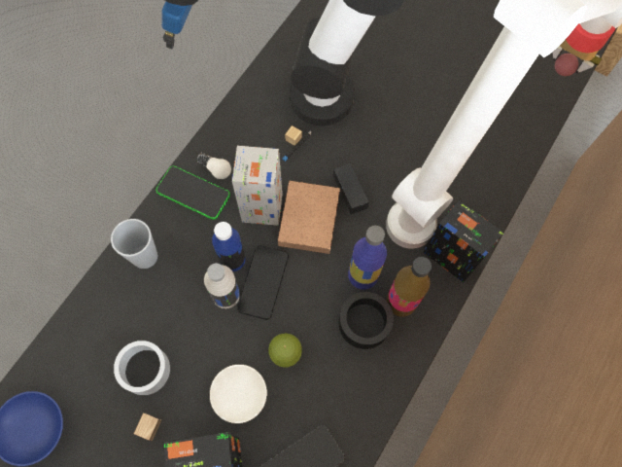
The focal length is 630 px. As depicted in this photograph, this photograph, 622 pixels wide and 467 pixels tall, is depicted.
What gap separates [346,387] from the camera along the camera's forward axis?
1.181 meters

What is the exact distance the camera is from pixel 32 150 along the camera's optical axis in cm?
231.3

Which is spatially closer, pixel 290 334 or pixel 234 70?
pixel 290 334

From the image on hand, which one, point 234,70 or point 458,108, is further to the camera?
point 234,70

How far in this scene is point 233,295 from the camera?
3.870 feet

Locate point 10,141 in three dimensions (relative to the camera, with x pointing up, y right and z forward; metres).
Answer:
(0.341, -1.118, 2.325)

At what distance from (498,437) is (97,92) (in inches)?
75.55

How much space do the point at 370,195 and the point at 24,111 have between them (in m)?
1.646

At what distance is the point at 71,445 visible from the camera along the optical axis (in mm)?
1139

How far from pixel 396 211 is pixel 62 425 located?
0.742m

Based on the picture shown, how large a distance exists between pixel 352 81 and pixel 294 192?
0.294 metres

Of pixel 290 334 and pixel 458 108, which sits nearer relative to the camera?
pixel 458 108

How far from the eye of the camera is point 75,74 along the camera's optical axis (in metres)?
2.431

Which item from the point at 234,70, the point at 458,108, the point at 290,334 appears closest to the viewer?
the point at 458,108

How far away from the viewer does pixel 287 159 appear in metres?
1.344

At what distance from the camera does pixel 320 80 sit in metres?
1.236

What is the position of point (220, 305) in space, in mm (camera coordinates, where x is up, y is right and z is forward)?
(-137, -175, 1208)

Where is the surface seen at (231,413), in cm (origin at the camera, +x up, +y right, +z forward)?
(-33.1, -14.5, 115.3)

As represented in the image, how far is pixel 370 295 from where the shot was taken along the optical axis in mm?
1195

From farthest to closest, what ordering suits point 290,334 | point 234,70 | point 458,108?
point 234,70
point 290,334
point 458,108

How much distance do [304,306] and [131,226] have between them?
367 mm

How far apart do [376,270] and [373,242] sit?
0.118 metres

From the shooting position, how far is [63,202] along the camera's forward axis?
7.347 ft
